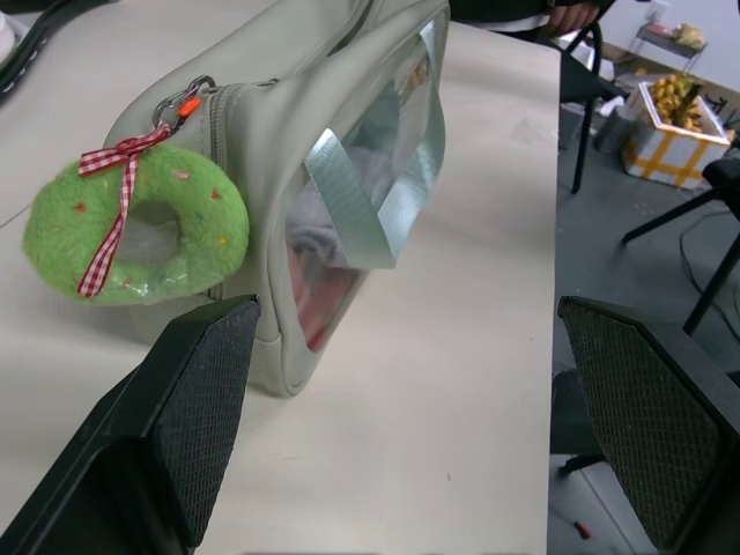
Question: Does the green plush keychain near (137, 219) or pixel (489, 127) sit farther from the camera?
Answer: Pixel (489, 127) is more distant.

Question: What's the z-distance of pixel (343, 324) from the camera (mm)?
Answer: 294 mm from the camera.

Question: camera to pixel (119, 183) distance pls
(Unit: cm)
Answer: Its depth is about 14.9 cm.

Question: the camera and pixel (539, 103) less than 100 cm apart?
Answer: Yes

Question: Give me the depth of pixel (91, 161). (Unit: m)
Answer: The camera is 0.147 m from pixel (91, 161).

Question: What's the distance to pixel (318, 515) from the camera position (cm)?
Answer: Roughly 21.7 cm.

